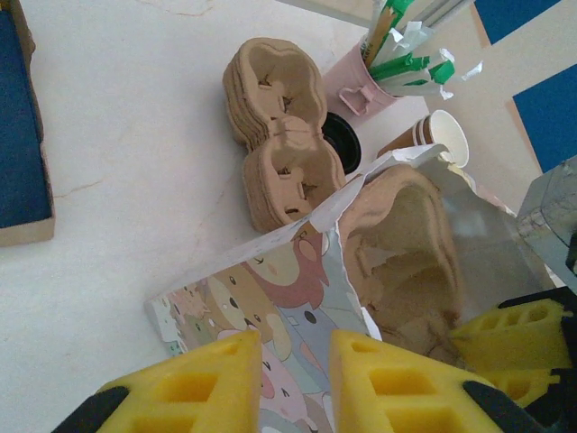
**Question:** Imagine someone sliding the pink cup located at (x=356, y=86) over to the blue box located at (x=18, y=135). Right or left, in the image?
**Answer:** left

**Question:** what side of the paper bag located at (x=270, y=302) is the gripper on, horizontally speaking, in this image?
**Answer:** right

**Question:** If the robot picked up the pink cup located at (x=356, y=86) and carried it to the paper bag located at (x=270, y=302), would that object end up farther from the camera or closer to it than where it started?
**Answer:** closer

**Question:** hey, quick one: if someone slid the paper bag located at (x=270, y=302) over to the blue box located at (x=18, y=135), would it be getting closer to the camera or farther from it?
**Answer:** farther

